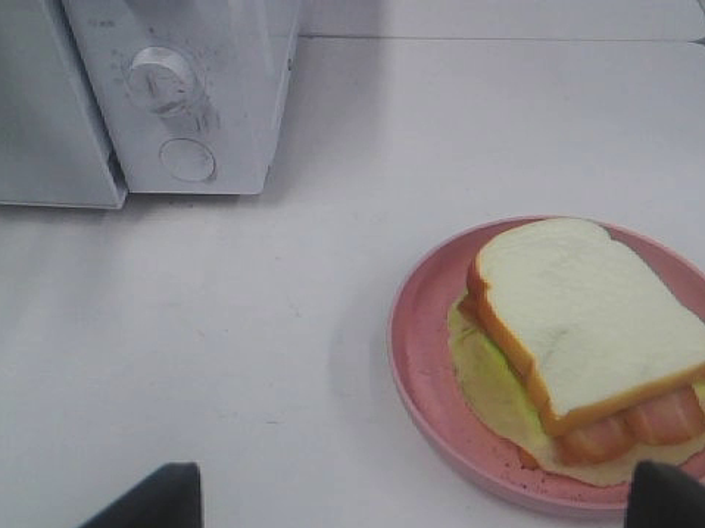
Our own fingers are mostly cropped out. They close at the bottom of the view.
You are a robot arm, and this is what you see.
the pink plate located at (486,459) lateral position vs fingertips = right by 42 millimetres
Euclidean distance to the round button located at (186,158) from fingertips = 426 millimetres
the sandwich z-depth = 383 millimetres
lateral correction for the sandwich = right by 91 millimetres
